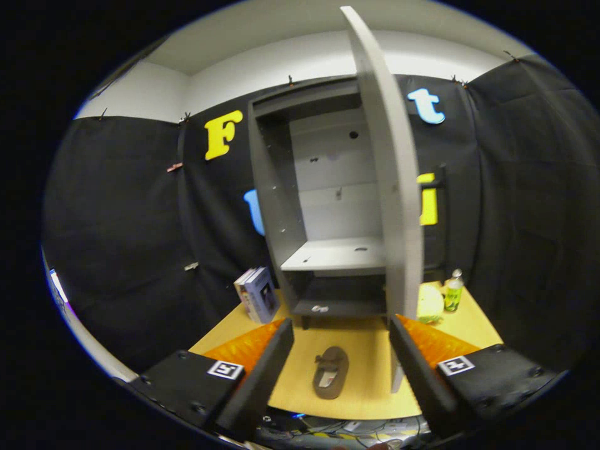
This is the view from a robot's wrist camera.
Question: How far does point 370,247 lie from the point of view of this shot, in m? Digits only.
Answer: 0.608

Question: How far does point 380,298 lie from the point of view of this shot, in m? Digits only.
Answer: 0.617

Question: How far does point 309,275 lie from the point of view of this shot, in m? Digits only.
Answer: 0.838

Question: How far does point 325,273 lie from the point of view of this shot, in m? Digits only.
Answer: 0.878

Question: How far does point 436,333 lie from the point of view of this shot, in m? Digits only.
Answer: 0.082

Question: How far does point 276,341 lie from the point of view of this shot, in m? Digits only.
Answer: 0.104

